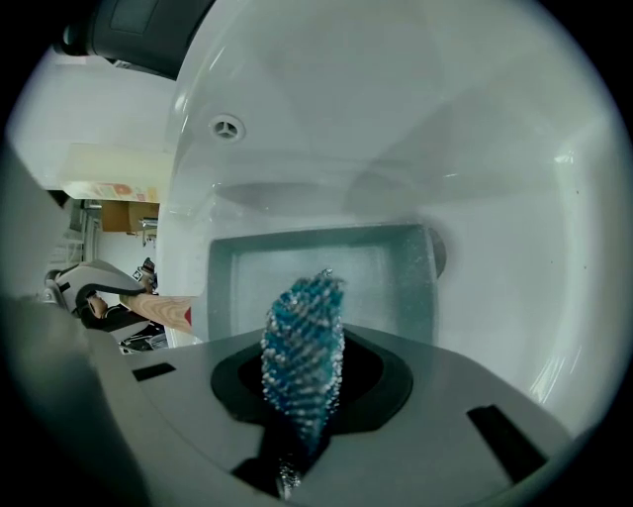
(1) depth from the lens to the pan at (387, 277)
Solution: 13.3 centimeters
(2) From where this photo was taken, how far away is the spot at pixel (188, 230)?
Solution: 23.2 centimeters
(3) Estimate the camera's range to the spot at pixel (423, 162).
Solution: 8.5 centimeters
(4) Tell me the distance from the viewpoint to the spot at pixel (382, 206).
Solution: 12.6 centimeters
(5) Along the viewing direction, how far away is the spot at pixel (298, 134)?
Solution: 8.9 centimeters
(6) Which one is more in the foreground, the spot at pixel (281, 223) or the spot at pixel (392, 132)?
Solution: the spot at pixel (392, 132)
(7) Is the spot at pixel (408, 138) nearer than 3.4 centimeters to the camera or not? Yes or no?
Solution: no
